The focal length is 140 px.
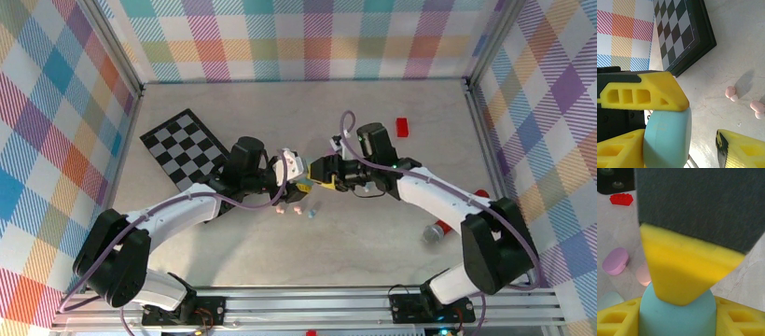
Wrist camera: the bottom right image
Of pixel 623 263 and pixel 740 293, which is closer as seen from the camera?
pixel 740 293

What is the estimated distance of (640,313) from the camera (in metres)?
0.067

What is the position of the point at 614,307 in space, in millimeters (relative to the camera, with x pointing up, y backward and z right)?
(-29, -70, -35)

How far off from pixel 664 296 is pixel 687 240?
0.116 feet

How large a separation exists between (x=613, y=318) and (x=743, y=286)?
0.236 meters

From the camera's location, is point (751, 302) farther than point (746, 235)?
Yes

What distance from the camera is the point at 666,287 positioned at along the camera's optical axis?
0.057 m

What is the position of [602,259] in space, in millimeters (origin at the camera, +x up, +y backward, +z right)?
(-18, -306, -181)

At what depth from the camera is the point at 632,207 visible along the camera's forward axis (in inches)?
16.26

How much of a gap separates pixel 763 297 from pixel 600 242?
37.3 centimetres

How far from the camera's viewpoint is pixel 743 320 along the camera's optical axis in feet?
0.224

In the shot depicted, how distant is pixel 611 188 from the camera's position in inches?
4.40

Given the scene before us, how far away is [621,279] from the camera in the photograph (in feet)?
0.900

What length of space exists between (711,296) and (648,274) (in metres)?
0.193

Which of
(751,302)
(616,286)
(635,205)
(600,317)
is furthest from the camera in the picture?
(635,205)

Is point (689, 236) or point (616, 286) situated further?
point (616, 286)

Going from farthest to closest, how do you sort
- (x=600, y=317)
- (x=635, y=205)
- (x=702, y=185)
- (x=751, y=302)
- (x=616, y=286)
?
(x=635, y=205)
(x=616, y=286)
(x=751, y=302)
(x=600, y=317)
(x=702, y=185)

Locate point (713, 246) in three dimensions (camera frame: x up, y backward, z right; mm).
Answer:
(1, -40, 9)

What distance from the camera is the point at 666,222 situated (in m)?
0.039

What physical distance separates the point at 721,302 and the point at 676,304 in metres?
0.028

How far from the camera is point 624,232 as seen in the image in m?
0.353

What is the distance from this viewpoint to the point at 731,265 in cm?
4.1
